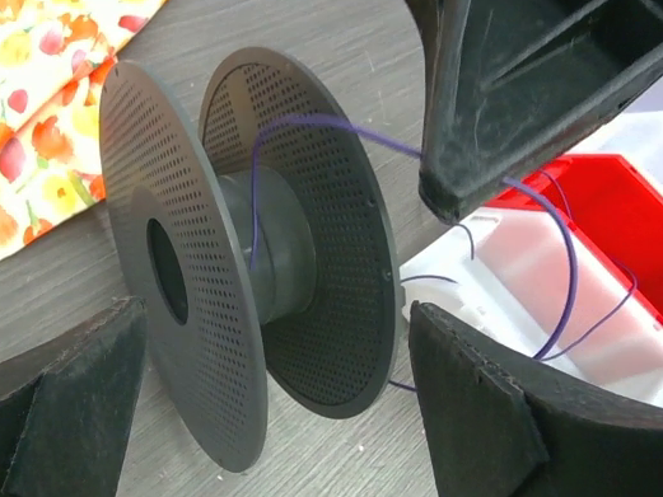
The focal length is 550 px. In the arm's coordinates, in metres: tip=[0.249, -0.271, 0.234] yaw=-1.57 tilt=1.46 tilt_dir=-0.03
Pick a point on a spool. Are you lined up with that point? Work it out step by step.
Spool: at (321, 328)
Going straight down, the gripper lands at: (175, 473)
Gap right in the picture ≈ 0.053 m
Gap up in the picture ≈ 0.051 m
Picture right, in the arm's axes = (cos(yaw), sin(yaw)) = (cos(-1.57), sin(-1.57)) = (0.001, -1.000)
Picture up, in the arm's axes = (-sin(yaw), cos(yaw)) = (1.000, 0.001)
Move = gap right · picture right + gap up · picture up = 0.053 · (0.001, -1.000) + 0.051 · (1.000, 0.001) = (0.051, -0.053) m
New position = tip + move = (0.249, -0.271) + (0.051, -0.053) = (0.300, -0.324) m
Length of the move = √(0.051² + (-0.053)²) = 0.074 m
Lined up (within 0.02 m)? 0.074 ≥ 0.02, so no
